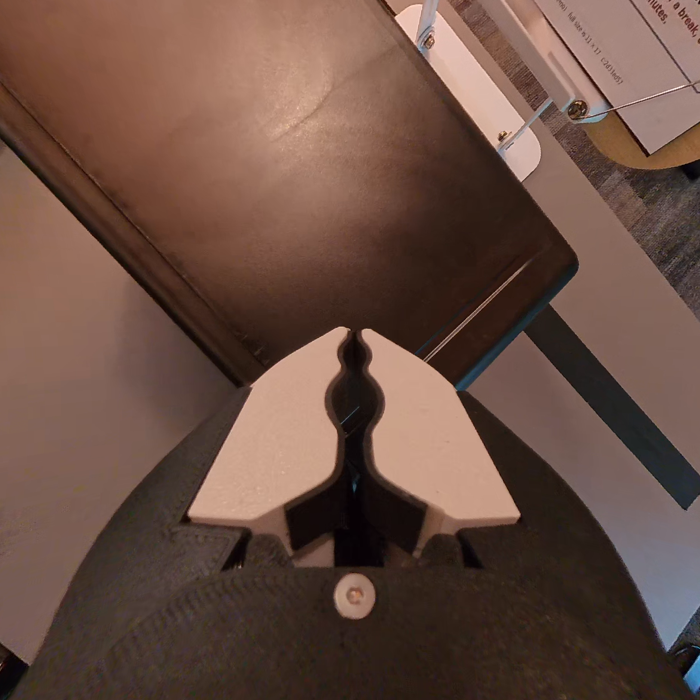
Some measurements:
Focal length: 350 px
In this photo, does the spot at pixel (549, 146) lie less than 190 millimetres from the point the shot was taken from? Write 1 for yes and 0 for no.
0
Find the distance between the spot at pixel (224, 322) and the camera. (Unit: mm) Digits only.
139
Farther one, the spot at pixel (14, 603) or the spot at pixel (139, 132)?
spot at pixel (14, 603)
